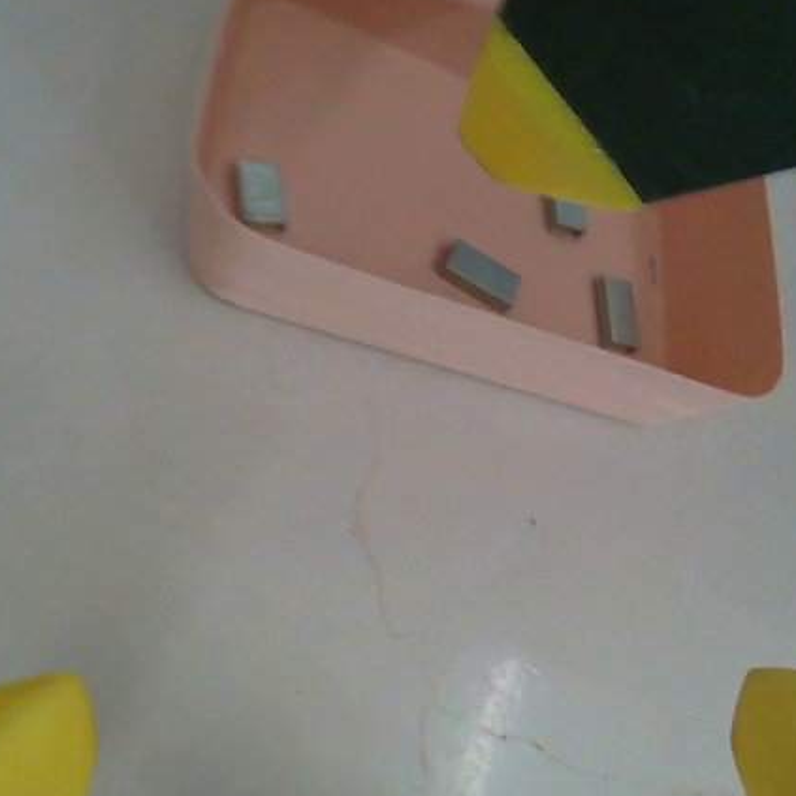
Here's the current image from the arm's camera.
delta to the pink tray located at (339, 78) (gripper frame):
Left: 2.3 cm, up: 7.2 cm and forward: 19.7 cm
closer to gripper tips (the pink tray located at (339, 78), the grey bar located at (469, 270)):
The grey bar
